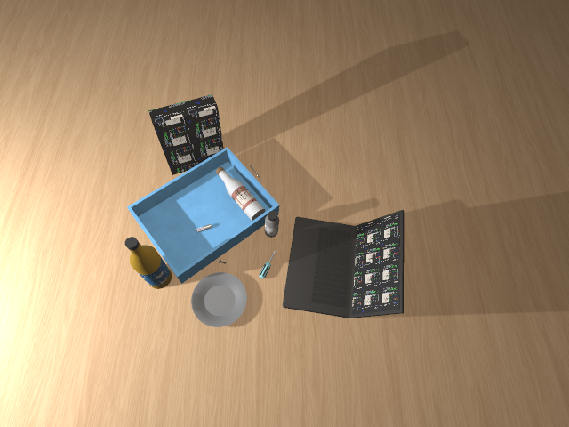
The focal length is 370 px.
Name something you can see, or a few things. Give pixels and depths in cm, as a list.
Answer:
- plate [219, 300]: 117.2 cm
- laptop [347, 268]: 123.7 cm
- box [188, 132]: 120.2 cm
- bottle [148, 263]: 100.7 cm

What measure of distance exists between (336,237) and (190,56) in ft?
3.399

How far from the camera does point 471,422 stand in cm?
106.6

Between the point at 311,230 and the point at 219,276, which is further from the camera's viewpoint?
the point at 311,230

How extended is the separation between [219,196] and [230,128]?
1.015 ft

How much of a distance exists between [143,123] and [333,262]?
91.3 cm

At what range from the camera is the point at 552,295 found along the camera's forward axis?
1252mm

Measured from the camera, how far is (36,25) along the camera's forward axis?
5.463 ft

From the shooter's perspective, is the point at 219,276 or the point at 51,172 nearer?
the point at 219,276

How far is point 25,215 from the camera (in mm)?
1261

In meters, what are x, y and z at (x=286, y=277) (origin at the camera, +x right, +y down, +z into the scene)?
(0.007, 0.207, 1.213)

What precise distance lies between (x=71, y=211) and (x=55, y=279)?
241 millimetres

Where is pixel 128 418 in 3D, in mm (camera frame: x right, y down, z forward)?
(-427, 561, 1019)

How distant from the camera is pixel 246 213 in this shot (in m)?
1.275

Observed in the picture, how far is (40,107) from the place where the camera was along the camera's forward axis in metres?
1.467

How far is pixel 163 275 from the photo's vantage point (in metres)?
1.112

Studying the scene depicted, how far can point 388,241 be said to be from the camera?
1.158 metres
